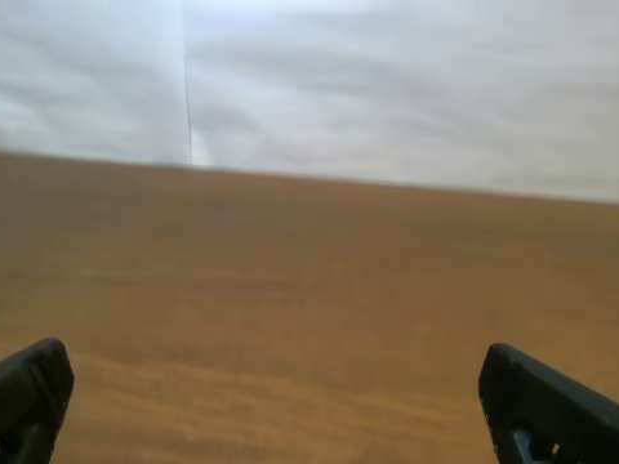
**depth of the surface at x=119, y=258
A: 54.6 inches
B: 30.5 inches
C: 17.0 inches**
C

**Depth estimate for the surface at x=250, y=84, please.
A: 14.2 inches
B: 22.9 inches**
B

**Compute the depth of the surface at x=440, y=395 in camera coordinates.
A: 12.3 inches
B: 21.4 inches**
A

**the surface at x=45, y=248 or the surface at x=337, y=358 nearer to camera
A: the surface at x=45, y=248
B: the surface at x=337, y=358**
B

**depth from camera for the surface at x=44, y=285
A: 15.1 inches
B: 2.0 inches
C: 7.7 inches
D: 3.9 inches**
A

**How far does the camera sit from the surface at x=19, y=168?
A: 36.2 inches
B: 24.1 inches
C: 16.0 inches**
B

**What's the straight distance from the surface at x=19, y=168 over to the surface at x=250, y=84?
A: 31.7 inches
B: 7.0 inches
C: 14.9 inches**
C

